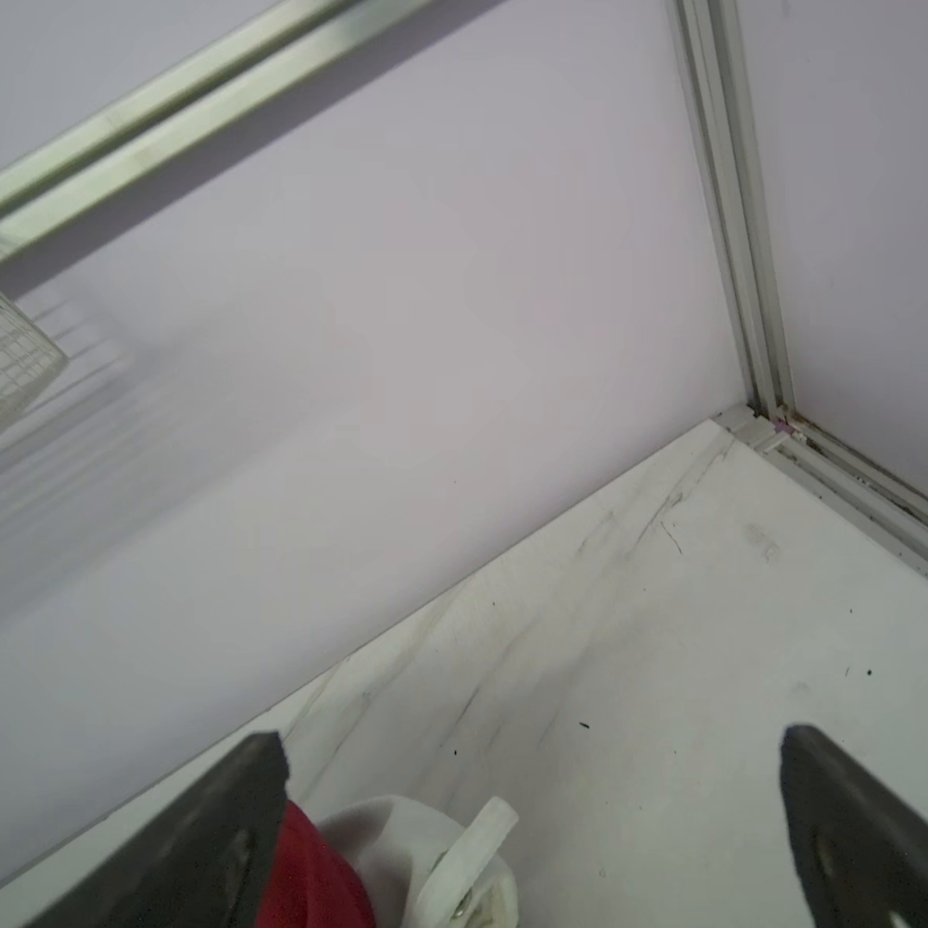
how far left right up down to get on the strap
Left 2.7 centimeters, down 14.1 centimeters.
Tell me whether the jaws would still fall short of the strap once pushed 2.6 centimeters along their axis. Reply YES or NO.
YES.
